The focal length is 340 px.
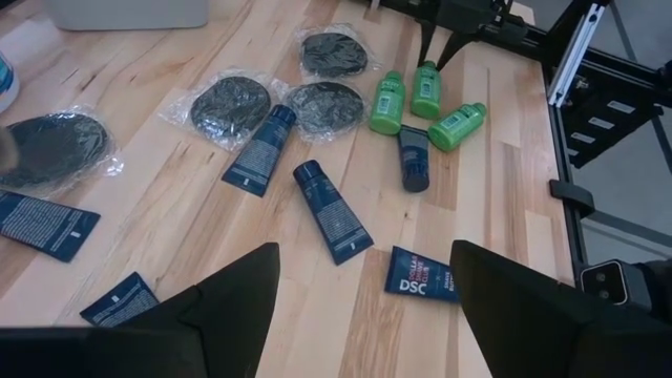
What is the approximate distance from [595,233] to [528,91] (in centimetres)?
142.7

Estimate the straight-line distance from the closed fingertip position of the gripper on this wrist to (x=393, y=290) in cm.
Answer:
22.2

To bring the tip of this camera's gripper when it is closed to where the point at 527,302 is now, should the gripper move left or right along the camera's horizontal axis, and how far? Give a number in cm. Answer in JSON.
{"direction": "right", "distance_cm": 3.0}

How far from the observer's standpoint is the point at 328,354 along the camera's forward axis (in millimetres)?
281

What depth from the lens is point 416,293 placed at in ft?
1.030

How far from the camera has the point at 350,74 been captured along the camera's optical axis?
46.7cm

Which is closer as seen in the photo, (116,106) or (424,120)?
(116,106)

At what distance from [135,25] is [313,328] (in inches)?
16.59

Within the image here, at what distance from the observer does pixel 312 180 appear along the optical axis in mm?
336

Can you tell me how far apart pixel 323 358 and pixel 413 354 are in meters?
0.079

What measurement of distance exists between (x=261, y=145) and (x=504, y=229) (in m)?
0.286

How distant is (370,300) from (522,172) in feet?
0.909

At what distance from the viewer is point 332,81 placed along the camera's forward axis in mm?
453

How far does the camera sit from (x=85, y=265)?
27.7 cm

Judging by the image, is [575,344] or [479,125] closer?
[575,344]

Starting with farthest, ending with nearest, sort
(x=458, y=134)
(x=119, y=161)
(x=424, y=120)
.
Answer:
(x=424, y=120), (x=458, y=134), (x=119, y=161)

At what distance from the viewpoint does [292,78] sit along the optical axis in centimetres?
44.2

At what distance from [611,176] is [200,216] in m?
2.213

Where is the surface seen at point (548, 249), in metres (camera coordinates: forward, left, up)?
(0.386, -0.241, -0.065)

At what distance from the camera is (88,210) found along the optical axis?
30.1 cm

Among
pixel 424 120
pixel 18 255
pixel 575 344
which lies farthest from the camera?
pixel 424 120

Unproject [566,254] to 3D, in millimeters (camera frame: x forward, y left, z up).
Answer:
(387, -262, -71)

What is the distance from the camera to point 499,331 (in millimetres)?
81

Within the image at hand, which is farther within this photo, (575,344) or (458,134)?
(458,134)

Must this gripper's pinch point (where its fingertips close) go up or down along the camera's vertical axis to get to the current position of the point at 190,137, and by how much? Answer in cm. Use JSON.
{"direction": "up", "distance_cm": 7.8}

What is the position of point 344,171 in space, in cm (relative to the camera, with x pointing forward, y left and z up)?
(38.2, -0.8, 2.3)

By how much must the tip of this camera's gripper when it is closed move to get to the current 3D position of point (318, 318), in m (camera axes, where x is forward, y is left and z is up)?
(0.185, 0.027, -0.090)
